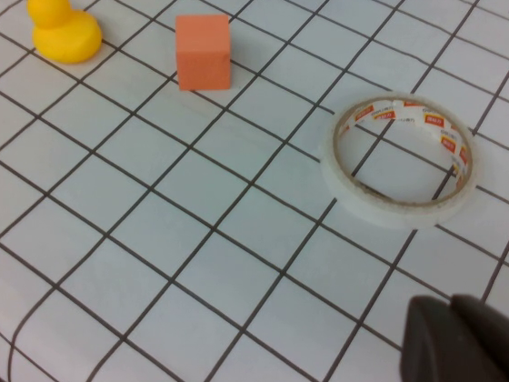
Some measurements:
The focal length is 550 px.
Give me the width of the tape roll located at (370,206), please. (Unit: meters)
0.094 m
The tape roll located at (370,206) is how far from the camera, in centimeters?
32.8 cm
